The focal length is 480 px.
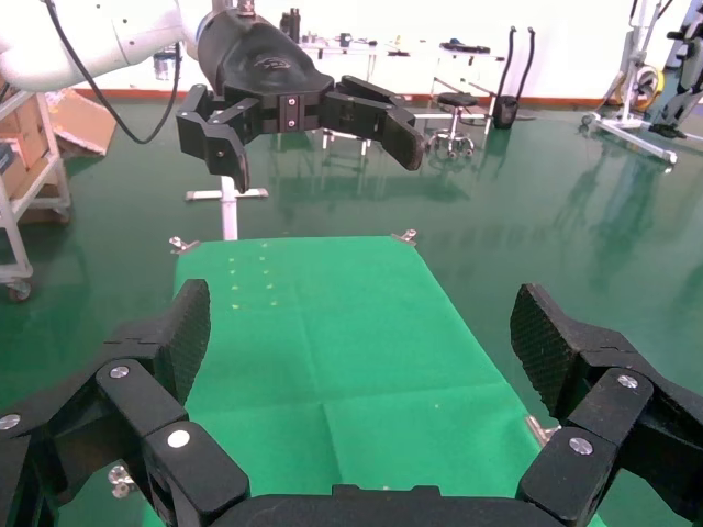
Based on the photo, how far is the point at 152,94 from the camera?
10.562ft

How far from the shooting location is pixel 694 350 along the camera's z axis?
69.81 inches

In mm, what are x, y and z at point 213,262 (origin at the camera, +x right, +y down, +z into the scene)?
(-339, -1, 1162)

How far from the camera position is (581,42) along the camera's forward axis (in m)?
3.896

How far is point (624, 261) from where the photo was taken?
7.403 ft

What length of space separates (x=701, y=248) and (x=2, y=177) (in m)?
3.009

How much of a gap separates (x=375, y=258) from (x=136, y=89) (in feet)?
9.121

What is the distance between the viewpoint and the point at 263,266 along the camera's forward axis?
1.147m

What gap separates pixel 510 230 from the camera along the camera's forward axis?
2.479 m

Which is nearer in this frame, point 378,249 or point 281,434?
point 281,434

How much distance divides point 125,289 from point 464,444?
147.7 centimetres

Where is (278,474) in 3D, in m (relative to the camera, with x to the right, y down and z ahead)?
(-0.104, 0.298, 0.666)

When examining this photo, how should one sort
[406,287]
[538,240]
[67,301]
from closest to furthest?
[406,287], [67,301], [538,240]

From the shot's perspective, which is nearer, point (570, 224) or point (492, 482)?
point (492, 482)

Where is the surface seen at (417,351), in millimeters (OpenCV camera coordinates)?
(122, 165, 895)

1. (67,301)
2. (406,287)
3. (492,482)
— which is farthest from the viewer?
(67,301)

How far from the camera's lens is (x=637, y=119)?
3771 millimetres

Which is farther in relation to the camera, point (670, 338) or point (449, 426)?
point (670, 338)

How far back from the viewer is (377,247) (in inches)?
47.74

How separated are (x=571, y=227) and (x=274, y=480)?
2.277 meters

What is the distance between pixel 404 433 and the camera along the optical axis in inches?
28.77

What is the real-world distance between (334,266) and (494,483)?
2.029 feet

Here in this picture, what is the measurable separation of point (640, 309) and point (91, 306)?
2.121 meters
